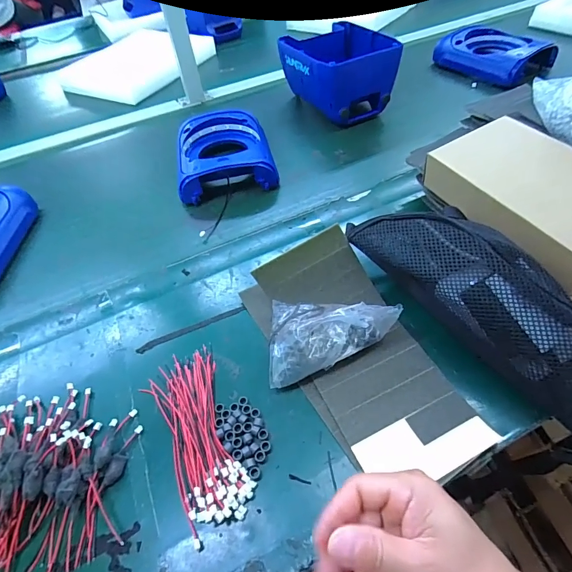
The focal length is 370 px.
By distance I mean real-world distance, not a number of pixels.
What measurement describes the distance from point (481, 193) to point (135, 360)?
0.453 metres

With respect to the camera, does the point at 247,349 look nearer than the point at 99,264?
Yes

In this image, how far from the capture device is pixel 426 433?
34.1 centimetres

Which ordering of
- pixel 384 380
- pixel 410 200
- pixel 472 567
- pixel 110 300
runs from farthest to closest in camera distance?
1. pixel 410 200
2. pixel 110 300
3. pixel 384 380
4. pixel 472 567

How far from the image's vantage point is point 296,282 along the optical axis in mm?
455

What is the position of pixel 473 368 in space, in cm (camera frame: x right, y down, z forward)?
(19.6, 8.6, 38.5)

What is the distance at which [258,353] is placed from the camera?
0.426 m

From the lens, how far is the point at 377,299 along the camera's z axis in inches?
17.54

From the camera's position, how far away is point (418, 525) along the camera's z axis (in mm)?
216

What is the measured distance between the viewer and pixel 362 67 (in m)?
0.666

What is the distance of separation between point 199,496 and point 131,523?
0.214 ft

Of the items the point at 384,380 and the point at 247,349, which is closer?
the point at 384,380

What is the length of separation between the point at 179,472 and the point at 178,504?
1.03 inches

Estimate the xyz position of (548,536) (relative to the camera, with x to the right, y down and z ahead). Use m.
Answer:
(0.527, 0.501, 0.737)

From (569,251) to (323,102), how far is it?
0.504 meters

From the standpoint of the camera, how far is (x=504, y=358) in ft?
1.197

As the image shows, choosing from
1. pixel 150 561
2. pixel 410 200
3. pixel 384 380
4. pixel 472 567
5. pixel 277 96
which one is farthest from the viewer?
pixel 277 96

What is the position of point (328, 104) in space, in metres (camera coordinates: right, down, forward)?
(0.079, -0.342, 0.693)

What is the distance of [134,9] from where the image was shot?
3.671ft

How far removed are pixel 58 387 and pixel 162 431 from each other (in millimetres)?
139

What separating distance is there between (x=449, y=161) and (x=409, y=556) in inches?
16.71

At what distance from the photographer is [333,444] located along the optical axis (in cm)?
35.0

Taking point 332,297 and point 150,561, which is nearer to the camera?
point 150,561
